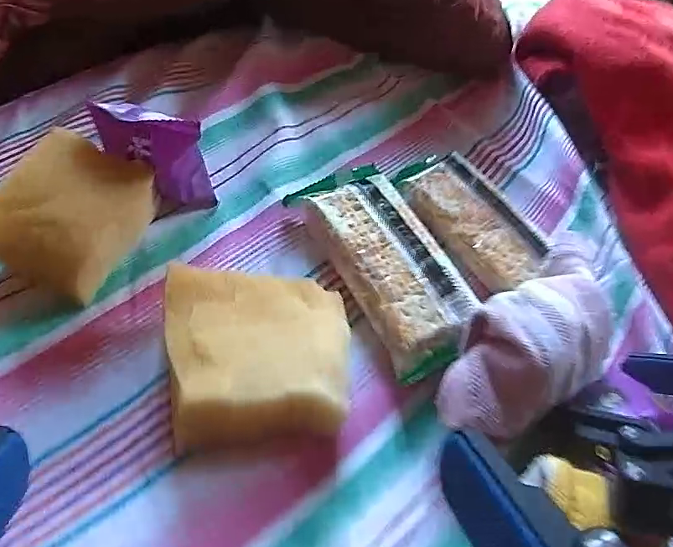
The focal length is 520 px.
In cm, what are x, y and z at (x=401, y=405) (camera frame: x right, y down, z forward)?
(2.7, 5.3, 20.5)

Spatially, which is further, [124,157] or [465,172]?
[465,172]

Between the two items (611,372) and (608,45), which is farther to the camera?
(608,45)

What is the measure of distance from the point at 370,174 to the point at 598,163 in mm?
174

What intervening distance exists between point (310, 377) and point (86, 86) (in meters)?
0.23

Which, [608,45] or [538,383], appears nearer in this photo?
[538,383]

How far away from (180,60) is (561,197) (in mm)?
259

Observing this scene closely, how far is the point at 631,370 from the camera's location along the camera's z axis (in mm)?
224

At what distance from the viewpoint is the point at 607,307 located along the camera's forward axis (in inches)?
7.83

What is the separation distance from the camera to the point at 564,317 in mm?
186

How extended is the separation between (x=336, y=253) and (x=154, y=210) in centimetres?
8.4

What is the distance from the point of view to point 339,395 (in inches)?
6.95

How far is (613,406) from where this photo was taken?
0.19 meters

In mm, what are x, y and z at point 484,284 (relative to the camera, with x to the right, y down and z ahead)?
(73, 5, 246)

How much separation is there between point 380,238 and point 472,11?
0.596 ft

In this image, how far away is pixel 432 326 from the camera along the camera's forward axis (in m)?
0.21

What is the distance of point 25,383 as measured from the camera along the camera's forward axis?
0.17 m

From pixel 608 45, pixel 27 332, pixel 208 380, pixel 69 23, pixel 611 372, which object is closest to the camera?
pixel 208 380

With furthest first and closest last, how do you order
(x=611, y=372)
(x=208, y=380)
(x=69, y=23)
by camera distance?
(x=69, y=23)
(x=611, y=372)
(x=208, y=380)

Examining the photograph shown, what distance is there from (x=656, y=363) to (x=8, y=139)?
359 mm

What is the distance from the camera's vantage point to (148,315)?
0.663 ft

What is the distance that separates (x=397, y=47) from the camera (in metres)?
0.34

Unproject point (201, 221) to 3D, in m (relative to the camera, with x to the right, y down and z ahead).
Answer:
(-0.063, -0.024, 0.237)
